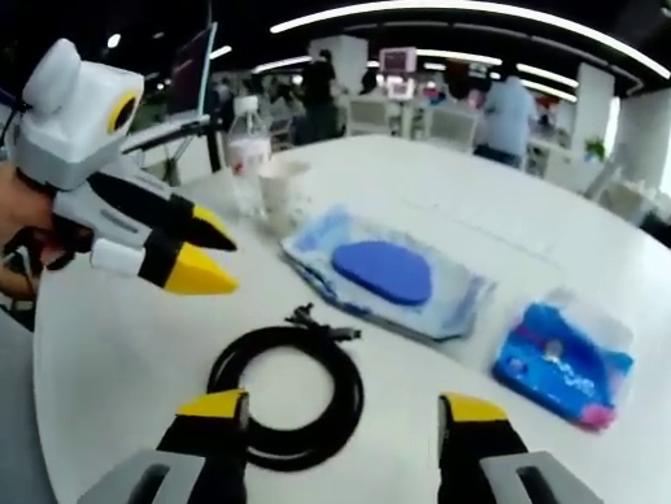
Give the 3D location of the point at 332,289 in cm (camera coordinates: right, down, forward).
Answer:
(-0.2, 3.4, 25.2)

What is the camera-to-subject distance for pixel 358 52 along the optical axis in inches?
174.02

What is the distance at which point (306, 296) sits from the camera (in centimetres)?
25.2

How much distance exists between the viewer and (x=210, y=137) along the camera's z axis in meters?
0.697

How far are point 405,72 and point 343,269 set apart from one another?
3.473 meters

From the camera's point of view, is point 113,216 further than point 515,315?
No

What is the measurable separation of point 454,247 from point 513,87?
8.028 ft

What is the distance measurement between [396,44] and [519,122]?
12.894 ft

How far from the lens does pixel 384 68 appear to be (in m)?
2.977

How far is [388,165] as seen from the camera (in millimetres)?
635

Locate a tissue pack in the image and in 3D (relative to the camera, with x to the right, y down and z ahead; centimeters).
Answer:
(566, 364), at (19.3, 8.8, 15.4)

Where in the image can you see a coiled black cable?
(287,394)

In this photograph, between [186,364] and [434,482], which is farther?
[186,364]

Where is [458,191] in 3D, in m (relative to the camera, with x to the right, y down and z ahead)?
(0.244, -0.124, 0.502)

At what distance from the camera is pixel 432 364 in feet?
0.612

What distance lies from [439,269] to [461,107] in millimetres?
2515

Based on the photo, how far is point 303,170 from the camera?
34.1 cm

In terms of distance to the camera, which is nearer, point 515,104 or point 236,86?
point 515,104

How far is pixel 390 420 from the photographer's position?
0.151 meters
